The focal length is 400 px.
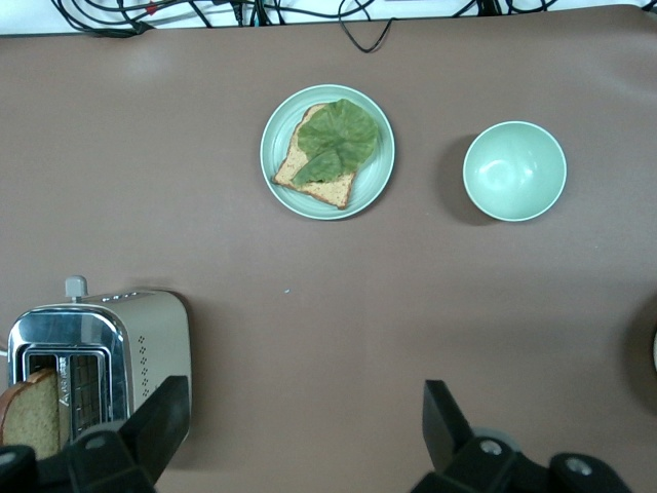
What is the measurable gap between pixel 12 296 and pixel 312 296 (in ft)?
1.661

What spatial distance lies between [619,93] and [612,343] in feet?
1.182

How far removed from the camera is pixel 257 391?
62.3cm

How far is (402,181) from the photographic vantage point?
1.962 ft

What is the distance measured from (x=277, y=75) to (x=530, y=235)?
1.484 feet

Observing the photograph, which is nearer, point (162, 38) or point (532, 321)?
point (532, 321)

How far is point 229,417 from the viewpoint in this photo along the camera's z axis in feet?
2.058

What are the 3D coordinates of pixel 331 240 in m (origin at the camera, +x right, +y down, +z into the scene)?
(-0.001, -0.015, 0.610)

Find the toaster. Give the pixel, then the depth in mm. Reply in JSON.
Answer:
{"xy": [103, 359], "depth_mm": 461}

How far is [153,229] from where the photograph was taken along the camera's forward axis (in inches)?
25.05

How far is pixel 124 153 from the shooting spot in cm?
64.0

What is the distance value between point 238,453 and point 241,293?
0.254 metres

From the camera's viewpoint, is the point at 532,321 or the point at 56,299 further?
the point at 56,299

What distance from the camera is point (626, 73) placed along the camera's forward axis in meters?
0.567

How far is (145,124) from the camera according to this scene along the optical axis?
0.636 metres

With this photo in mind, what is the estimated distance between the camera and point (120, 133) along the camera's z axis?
0.640 meters

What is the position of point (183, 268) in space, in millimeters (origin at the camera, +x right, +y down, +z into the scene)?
(-236, 28, 633)

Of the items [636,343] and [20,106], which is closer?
[636,343]
